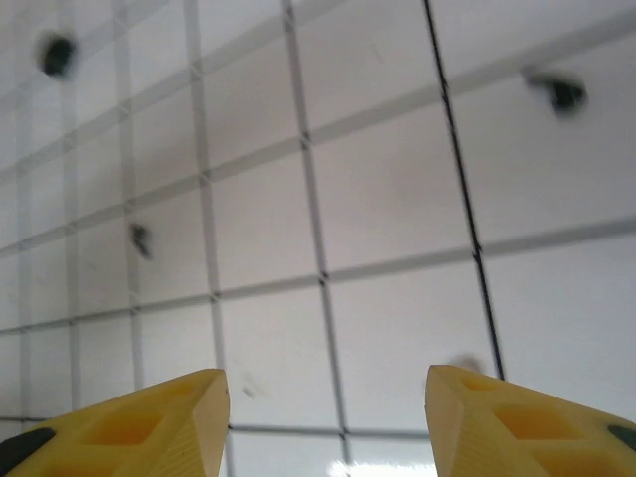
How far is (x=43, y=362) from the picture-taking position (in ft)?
1.399

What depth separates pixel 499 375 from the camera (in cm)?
20.9

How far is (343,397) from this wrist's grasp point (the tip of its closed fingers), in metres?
0.172

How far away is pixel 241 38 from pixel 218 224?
0.504 feet

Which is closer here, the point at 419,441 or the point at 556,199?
the point at 556,199

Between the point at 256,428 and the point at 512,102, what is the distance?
0.885 feet

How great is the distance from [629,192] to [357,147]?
0.491 feet

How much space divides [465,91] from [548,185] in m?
0.072

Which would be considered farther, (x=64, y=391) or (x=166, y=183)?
(x=64, y=391)

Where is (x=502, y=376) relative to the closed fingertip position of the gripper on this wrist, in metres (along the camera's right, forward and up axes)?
(0.097, 0.115, -0.037)

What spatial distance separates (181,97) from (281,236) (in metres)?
0.170

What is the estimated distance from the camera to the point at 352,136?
0.864ft

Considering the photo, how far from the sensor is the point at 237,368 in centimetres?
29.6

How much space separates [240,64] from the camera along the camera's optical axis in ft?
1.043

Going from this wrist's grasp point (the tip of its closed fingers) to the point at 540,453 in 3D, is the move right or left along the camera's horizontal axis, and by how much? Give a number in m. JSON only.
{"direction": "right", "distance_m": 0.030}

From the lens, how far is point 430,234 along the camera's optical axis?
0.233 m

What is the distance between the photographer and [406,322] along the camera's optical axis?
0.774 feet

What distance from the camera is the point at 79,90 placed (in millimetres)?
434

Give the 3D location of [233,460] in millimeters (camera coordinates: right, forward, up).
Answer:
(-63, 291, -163)

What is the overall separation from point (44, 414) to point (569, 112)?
0.539m

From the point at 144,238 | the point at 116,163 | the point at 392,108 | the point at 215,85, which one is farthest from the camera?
the point at 116,163

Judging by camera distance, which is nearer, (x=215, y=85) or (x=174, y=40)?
(x=215, y=85)

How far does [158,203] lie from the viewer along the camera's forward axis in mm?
354

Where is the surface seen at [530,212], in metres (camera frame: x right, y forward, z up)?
(0.113, 0.208, 0.016)

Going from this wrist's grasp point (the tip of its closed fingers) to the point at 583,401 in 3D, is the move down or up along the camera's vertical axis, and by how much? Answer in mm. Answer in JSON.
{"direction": "down", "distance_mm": 44}

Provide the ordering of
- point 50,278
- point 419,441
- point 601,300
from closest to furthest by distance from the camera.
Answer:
point 601,300, point 419,441, point 50,278

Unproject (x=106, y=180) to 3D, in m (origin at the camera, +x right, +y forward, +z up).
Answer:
(-0.214, 0.395, 0.063)
